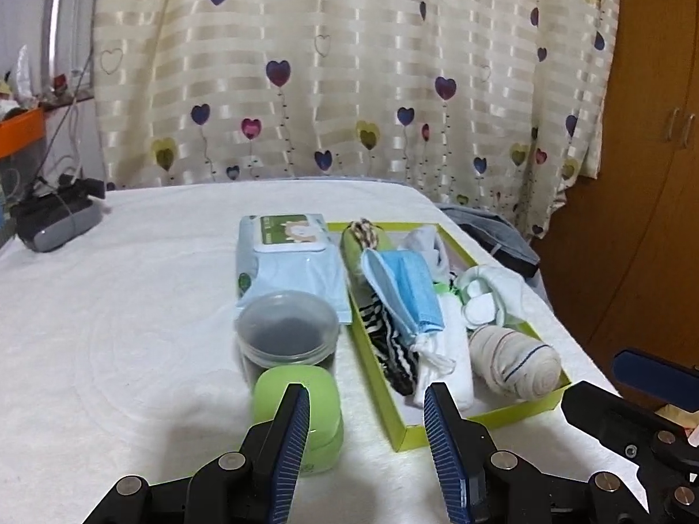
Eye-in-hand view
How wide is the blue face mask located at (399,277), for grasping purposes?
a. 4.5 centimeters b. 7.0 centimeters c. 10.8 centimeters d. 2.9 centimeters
a. 4.5 centimeters
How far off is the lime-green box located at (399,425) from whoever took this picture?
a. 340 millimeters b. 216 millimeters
b. 216 millimeters
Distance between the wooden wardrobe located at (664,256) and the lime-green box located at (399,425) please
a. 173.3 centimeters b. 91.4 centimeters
b. 91.4 centimeters
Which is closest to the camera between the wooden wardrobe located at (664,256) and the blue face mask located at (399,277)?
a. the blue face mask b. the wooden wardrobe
a. the blue face mask
